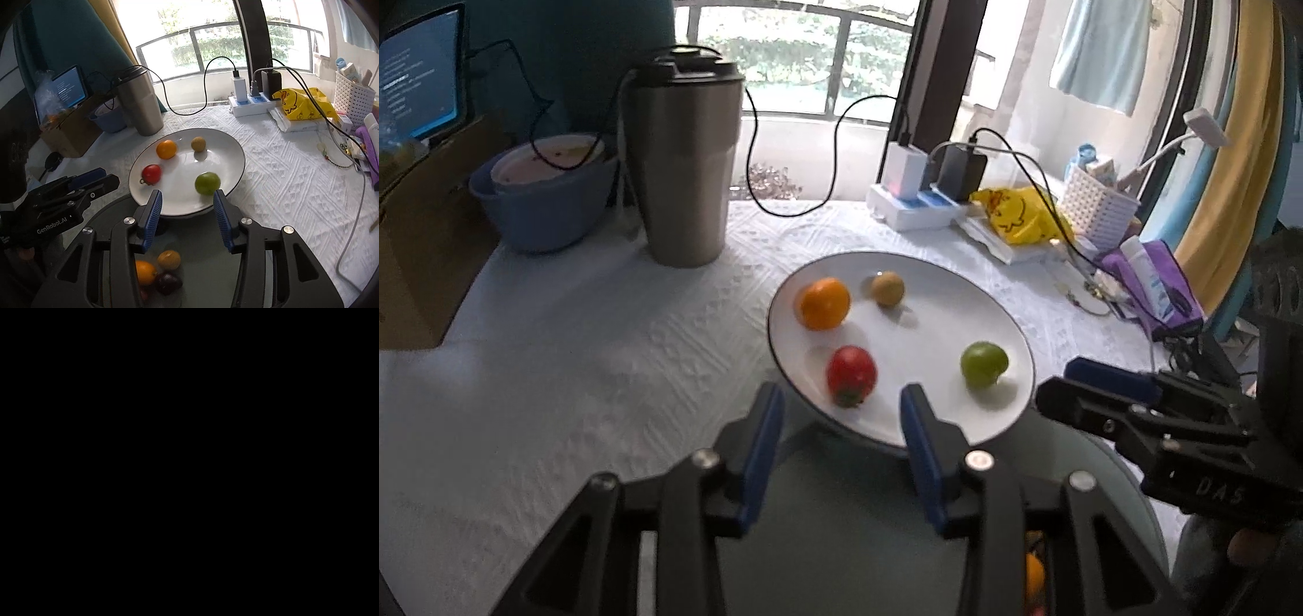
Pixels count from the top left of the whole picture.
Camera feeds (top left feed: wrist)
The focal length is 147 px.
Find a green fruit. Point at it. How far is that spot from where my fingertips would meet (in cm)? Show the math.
Where the fingertips would meet: at (188, 195), depth ≈ 12.9 cm
Green fruit: at (207, 183), depth ≈ 17.5 cm
Ahead = object depth - fingertip depth = 17.5 - 12.9 = 4.6 cm
Right of the fingertips ≈ 2.4 cm
Down from the fingertips ≈ -0.2 cm
Total distance = √(ahead² + right² + down²) = √(4.6² + 2.4² + (-0.2)²) = 5.2 cm
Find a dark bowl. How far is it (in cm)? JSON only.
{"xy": [113, 208], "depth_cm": 21.3}
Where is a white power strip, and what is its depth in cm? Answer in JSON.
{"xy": [251, 104], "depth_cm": 29.5}
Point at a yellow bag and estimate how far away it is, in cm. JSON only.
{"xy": [305, 104], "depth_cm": 19.0}
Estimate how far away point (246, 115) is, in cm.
31.2
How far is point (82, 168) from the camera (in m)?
0.330
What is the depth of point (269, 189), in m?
0.172
